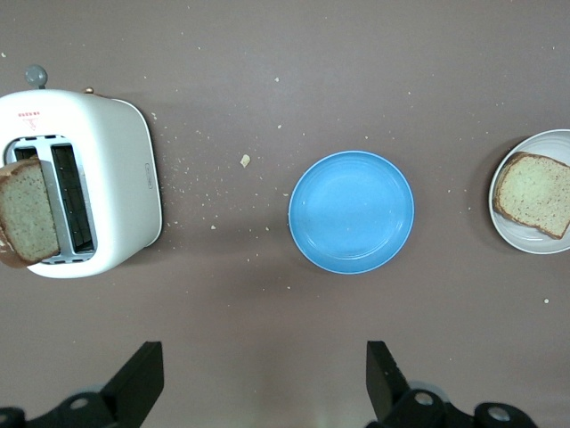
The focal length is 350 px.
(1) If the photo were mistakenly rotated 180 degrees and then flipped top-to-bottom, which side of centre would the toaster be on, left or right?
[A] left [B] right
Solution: B
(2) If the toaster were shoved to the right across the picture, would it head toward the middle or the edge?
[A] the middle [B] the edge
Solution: A
